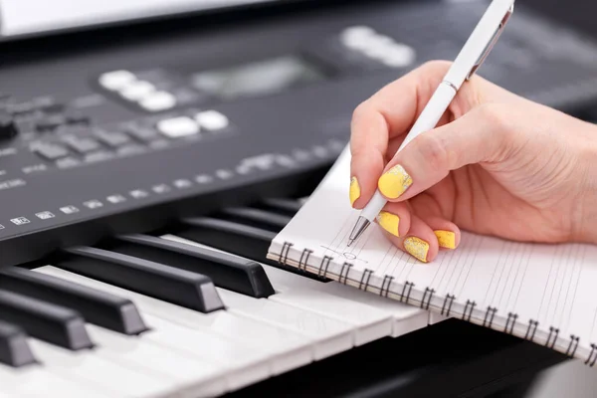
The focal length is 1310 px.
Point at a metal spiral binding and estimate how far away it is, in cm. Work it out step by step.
Pixel: (430, 296)
Endpoints: (281, 251), (594, 352)
Apparent size = sqrt((594 - 281)^2 + (352 - 251)^2) = 329 px
Physical size ≈ 14.1 cm
Distance from the camera = focal length * physical size / apparent size = 1310 * 14.1 / 329 = 56.1 cm
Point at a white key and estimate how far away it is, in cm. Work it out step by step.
Pixel: (186, 337)
Endpoints: (39, 268), (270, 375)
Apparent size = sqrt((270 - 39)^2 + (375 - 268)^2) = 255 px
Physical size ≈ 10.2 cm
Distance from the camera = focal length * physical size / apparent size = 1310 * 10.2 / 255 = 52.4 cm
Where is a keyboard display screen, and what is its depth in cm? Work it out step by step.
Pixel: (257, 78)
Endpoints: (192, 85), (320, 71)
Apparent size = sqrt((320 - 192)^2 + (85 - 71)^2) = 129 px
Physical size ≈ 7.7 cm
Distance from the camera = focal length * physical size / apparent size = 1310 * 7.7 / 129 = 78.2 cm
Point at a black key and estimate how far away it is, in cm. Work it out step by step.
Pixel: (199, 263)
Endpoints: (117, 237), (271, 285)
Apparent size = sqrt((271 - 117)^2 + (285 - 237)^2) = 161 px
Physical size ≈ 7.3 cm
Distance from the camera = focal length * physical size / apparent size = 1310 * 7.3 / 161 = 59.4 cm
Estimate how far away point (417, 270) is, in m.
0.583
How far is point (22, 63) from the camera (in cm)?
72.8
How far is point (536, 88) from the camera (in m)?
0.811
